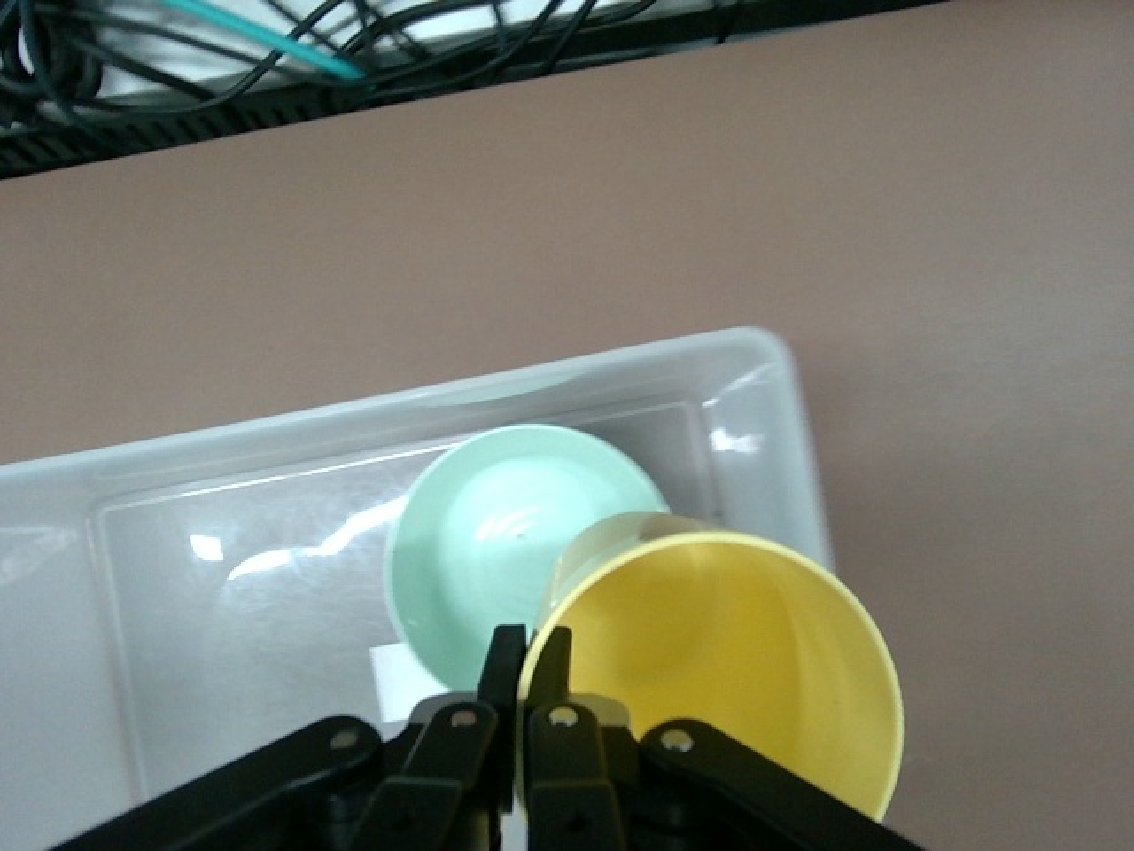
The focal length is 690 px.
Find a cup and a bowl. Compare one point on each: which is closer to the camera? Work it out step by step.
Cup: pixel (720, 665), depth ~ 19.9 cm
Bowl: pixel (488, 550), depth ~ 31.8 cm
Comparison: 19.9 < 31.8
Closer: cup
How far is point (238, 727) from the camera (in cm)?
32.0
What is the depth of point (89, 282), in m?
0.330
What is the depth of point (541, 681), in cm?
13.4
